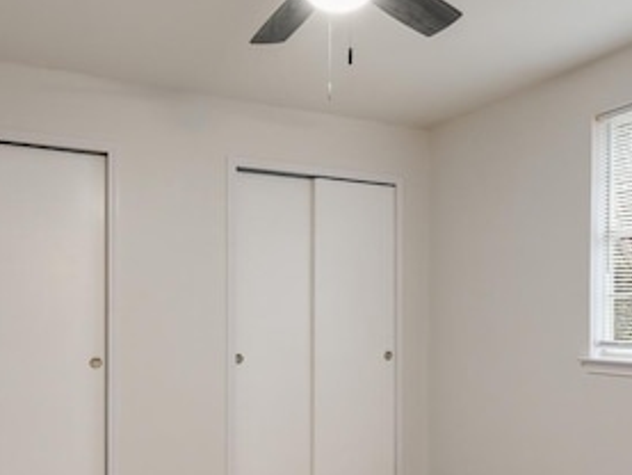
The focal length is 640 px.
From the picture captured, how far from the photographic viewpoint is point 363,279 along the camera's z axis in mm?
4227

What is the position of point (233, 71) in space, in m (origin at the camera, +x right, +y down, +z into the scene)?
(-0.44, -0.83, 3.46)

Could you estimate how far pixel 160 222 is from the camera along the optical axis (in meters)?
3.58

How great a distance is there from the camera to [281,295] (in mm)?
3964

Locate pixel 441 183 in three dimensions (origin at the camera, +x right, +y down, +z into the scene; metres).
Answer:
(0.83, -0.33, 4.42)

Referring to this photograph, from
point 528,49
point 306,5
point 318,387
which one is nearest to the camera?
point 306,5

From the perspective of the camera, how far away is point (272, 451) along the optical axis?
3.80m

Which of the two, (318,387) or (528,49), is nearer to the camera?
(528,49)

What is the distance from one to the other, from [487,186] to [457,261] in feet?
1.68

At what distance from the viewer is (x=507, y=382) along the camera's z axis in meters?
3.70

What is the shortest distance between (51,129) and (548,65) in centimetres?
257

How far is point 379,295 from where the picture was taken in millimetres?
4275

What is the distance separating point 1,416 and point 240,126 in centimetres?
210

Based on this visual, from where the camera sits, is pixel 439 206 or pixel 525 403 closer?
pixel 525 403

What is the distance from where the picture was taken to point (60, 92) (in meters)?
3.42

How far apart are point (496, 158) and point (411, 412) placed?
1.73m

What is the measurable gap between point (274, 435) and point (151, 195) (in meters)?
1.62

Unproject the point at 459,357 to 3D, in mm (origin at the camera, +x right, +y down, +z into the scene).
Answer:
(923, 792, 4088)

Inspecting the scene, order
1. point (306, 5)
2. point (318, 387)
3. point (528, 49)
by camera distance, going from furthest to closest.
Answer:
1. point (318, 387)
2. point (528, 49)
3. point (306, 5)

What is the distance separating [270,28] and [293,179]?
69.4 inches

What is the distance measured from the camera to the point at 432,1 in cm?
218

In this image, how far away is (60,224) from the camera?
3367mm

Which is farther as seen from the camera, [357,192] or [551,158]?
[357,192]
